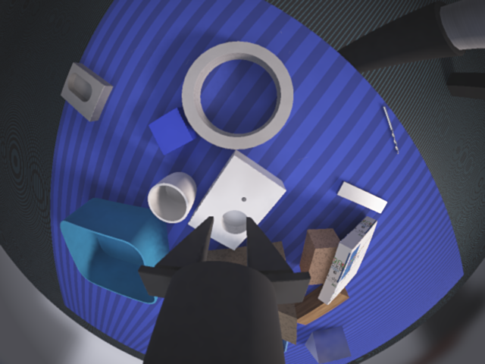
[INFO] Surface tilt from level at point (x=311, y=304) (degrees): 90 deg
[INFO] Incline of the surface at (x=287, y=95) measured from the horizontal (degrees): 0 deg
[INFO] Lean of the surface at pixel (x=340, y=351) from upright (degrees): 0 deg
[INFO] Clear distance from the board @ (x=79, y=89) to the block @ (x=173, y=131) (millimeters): 76 mm
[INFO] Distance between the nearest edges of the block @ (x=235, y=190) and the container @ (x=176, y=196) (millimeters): 7 mm
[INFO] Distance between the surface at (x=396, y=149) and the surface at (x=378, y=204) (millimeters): 74 mm
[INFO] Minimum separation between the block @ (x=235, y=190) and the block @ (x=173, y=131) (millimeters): 40 mm
